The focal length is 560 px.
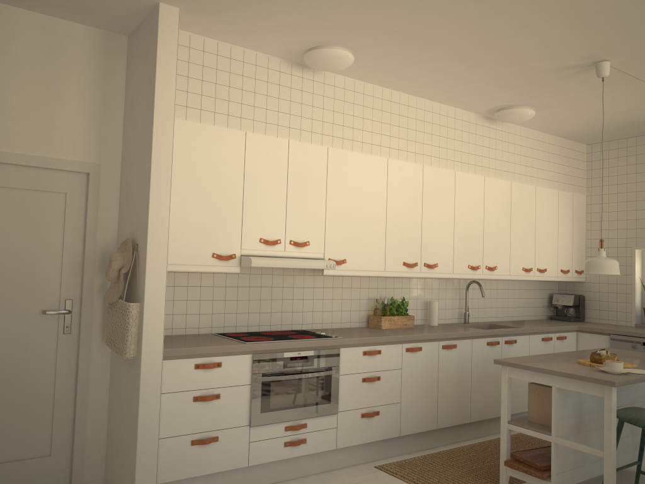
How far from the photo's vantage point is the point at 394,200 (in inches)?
179

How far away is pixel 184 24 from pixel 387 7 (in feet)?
4.15

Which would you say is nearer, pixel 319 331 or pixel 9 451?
pixel 9 451

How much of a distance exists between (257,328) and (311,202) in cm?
102

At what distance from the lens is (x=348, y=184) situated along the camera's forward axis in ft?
14.0

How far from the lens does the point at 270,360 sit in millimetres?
3583

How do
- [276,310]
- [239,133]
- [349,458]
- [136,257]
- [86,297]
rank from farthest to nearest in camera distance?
1. [276,310]
2. [349,458]
3. [239,133]
4. [86,297]
5. [136,257]

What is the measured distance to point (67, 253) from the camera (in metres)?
3.46

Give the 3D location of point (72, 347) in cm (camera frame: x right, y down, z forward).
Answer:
(-155, 68, 346)

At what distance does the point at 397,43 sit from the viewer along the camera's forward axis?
364 centimetres

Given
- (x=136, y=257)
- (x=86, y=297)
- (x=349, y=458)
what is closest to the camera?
(x=136, y=257)

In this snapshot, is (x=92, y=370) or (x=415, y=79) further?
(x=415, y=79)

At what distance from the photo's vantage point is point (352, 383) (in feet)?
13.1

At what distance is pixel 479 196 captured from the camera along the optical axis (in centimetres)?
517

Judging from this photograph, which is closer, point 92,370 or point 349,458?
point 92,370

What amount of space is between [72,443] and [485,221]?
3809mm

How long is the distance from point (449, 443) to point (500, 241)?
75.8 inches

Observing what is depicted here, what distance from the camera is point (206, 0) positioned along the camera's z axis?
3.14 meters

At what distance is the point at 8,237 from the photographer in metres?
3.28

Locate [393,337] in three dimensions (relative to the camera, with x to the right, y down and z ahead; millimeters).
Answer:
(529, 743, 4171)

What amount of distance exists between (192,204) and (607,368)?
8.86 ft

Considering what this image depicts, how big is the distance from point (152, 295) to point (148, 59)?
1.38m

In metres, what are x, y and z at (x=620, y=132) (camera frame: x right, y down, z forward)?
(3.04, -1.07, 5.69)
